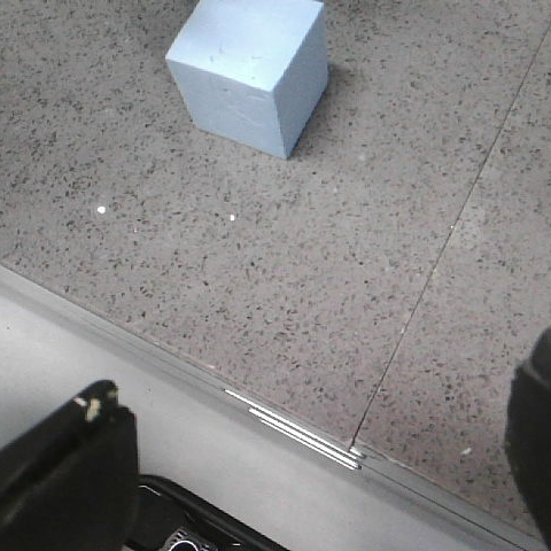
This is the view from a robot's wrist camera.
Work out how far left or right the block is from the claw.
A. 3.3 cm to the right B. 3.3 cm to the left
B
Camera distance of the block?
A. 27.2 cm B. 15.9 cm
A
